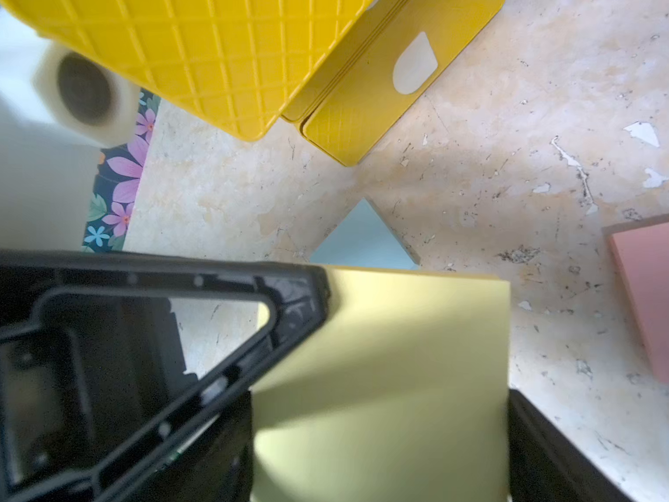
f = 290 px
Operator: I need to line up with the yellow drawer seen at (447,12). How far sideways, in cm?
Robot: About 5.2 centimetres right, I think.
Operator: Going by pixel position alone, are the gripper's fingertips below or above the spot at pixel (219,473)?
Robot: The gripper's fingertips appear above the spot at pixel (219,473) in the image.
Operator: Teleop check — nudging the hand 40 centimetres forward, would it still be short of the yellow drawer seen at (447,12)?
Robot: No.
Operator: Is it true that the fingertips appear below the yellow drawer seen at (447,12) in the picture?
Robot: Yes.
